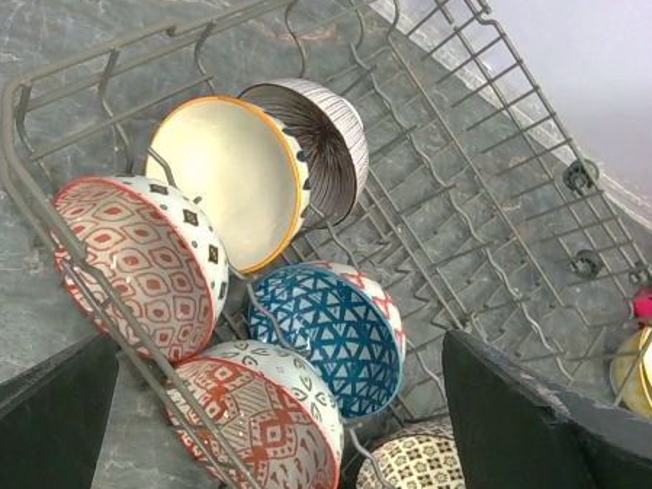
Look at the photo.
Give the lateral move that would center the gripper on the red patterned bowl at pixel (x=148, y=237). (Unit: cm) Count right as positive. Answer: -8.3
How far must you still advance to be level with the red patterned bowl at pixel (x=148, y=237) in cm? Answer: 16.7
